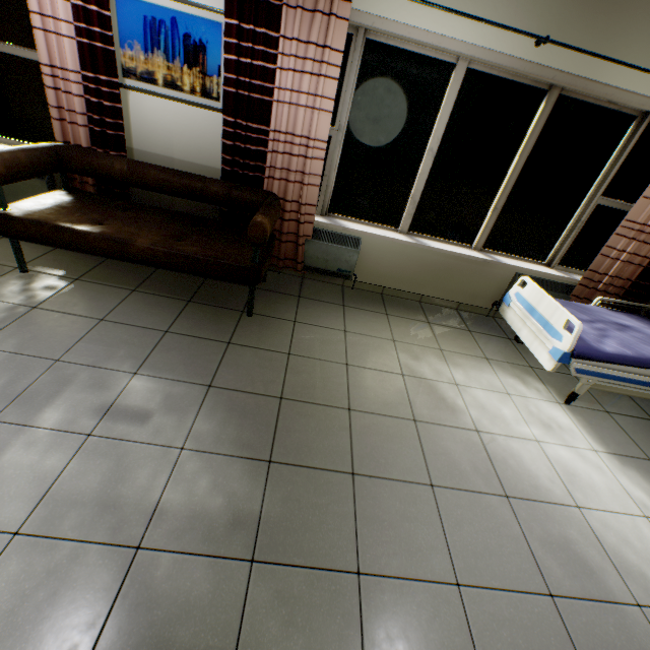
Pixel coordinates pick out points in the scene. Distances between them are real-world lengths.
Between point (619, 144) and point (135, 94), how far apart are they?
4745 mm

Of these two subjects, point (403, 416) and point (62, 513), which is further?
point (403, 416)

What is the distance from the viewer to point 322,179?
348 centimetres

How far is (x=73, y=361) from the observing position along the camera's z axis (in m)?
2.19

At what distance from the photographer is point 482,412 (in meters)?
2.65

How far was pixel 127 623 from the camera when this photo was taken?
1.23 meters

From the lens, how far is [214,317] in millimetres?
2924

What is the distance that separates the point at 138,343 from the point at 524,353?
380cm

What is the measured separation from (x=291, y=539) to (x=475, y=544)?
100 cm

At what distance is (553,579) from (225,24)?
4356 millimetres

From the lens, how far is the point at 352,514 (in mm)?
1750

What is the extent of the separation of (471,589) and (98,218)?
12.1ft

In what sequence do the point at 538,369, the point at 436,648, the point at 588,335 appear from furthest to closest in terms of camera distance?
the point at 538,369 > the point at 588,335 > the point at 436,648

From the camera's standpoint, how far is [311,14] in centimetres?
258

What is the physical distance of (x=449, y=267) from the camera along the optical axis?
12.7ft

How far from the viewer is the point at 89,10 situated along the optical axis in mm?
2592

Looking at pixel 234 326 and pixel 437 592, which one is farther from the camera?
pixel 234 326

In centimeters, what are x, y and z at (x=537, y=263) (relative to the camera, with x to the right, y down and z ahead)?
(261, -75, 399)

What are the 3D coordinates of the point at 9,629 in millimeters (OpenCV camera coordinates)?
(-1122, 1082, 1156)

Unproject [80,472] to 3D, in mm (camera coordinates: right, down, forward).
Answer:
(-1223, 740, 1627)

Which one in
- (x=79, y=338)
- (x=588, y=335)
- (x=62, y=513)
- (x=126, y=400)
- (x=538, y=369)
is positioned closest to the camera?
(x=62, y=513)

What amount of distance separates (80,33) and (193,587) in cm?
400

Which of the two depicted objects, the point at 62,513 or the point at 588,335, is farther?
the point at 588,335
